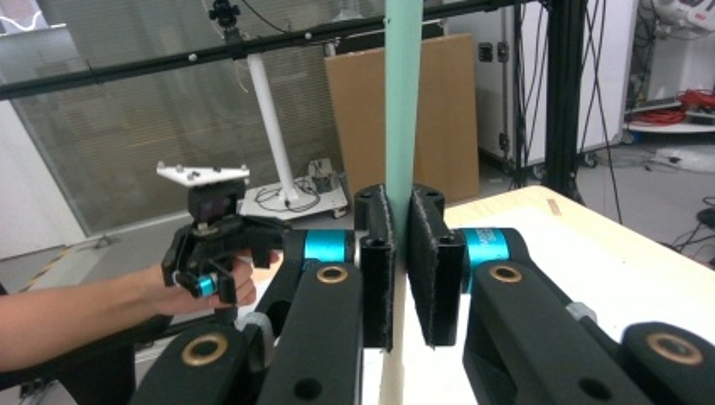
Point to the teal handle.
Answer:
(402,118)

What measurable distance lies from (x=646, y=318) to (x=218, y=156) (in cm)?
260.7

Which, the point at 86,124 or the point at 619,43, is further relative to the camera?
the point at 86,124

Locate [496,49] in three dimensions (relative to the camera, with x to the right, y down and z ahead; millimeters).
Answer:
(795, -869, 2084)

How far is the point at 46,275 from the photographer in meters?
2.22

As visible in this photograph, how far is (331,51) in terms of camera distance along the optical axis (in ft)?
6.79

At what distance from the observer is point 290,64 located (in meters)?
2.45

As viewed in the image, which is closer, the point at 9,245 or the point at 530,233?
the point at 530,233

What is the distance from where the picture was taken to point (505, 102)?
2133 millimetres

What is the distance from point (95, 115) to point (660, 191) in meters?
3.36

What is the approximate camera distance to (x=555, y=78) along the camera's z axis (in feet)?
4.19

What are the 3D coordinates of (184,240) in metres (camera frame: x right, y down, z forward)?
(-0.161, 0.036, 0.340)

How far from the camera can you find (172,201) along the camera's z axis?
2660 mm

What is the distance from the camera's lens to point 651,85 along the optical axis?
8.511ft

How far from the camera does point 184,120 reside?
8.117 feet

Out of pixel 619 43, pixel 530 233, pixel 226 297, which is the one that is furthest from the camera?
pixel 619 43

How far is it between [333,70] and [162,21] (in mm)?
1143

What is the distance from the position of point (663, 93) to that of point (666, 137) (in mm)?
330
